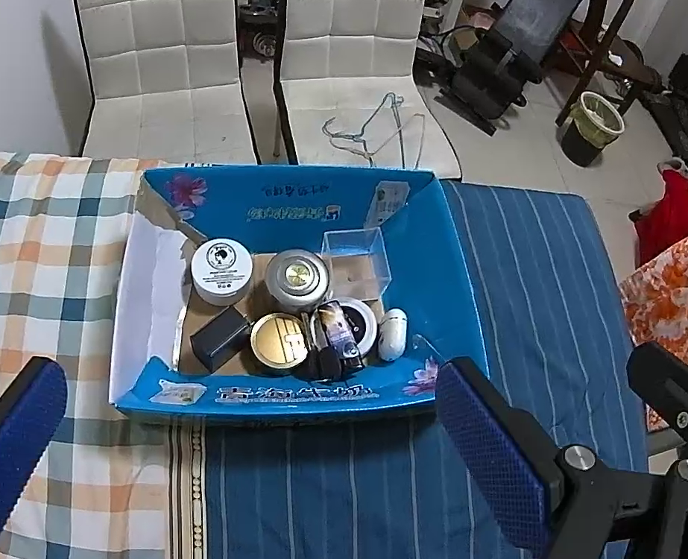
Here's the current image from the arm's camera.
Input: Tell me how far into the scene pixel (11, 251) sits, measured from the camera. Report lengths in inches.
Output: Somewhere near 18.8 inches.
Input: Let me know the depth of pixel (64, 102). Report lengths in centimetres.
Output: Looks like 111.7 centimetres.
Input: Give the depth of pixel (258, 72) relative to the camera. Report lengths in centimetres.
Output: Somewhere near 177.5 centimetres.
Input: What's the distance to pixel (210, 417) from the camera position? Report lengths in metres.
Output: 0.404 metres.
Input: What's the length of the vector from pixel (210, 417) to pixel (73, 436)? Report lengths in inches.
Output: Looks like 6.6 inches.
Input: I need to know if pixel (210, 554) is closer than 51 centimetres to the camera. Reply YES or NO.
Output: YES.
